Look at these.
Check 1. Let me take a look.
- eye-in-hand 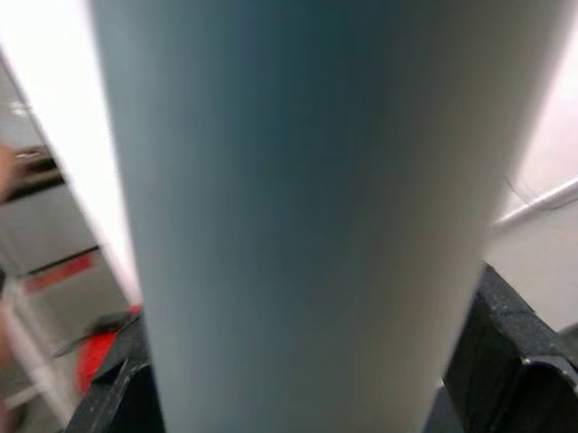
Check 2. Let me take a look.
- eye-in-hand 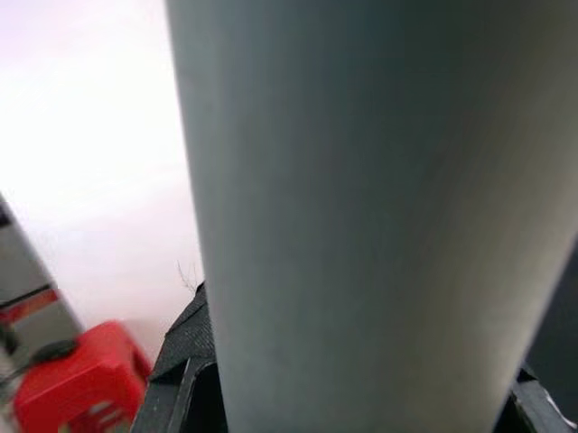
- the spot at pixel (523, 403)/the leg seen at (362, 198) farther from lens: the spot at pixel (523, 403)
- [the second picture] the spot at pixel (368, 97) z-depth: 37 mm
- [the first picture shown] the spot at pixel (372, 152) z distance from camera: 37 mm
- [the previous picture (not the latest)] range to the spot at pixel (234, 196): 40 mm
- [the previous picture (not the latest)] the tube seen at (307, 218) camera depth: 40 mm
